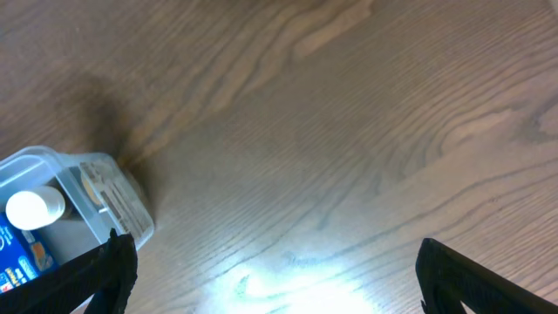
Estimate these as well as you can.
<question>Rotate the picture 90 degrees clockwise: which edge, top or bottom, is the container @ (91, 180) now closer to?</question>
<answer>top</answer>
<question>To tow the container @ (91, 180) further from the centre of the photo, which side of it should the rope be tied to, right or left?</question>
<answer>left</answer>
